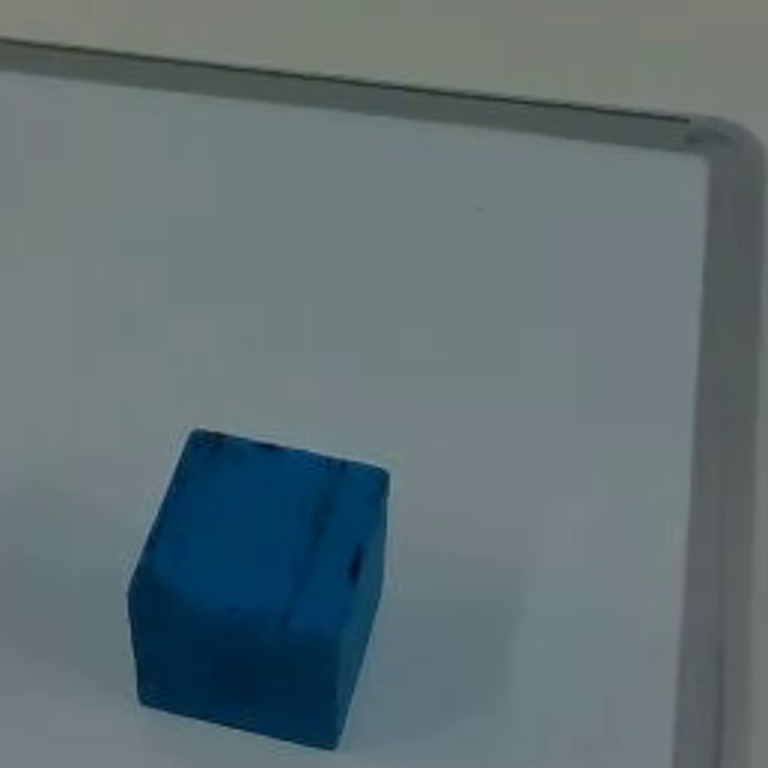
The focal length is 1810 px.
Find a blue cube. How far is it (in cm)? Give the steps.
Position in the image: (263, 587)
Endpoints: (223, 723), (289, 448)
Span in pixels = sqrt((289 - 223)^2 + (723 - 448)^2) = 283 px
Physical span: about 6.6 cm
Depth = focal length * physical span / span in pixels = 1810 * 6.6 / 283 = 42.2 cm
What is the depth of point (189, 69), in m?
0.583
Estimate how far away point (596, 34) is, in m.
0.597
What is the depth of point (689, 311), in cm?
51.4
